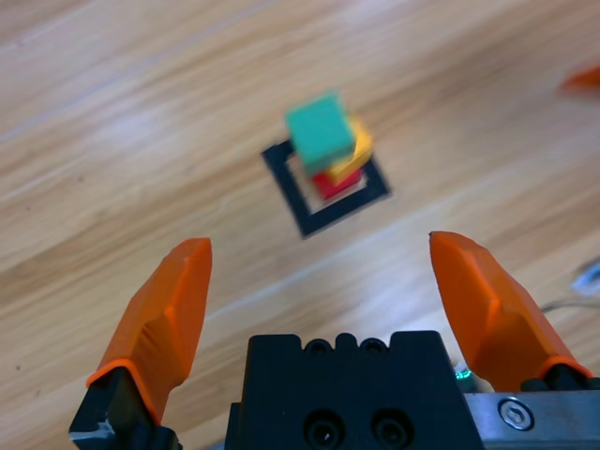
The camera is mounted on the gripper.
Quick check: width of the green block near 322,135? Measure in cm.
about 4.1 cm
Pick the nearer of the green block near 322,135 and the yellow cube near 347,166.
the green block
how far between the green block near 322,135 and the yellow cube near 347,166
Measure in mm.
about 50 mm
